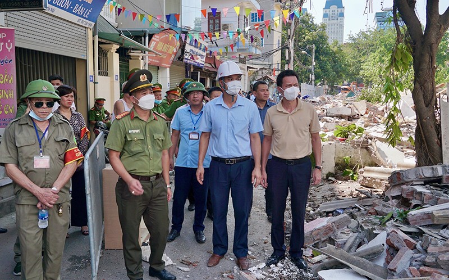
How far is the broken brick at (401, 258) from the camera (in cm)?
360.7
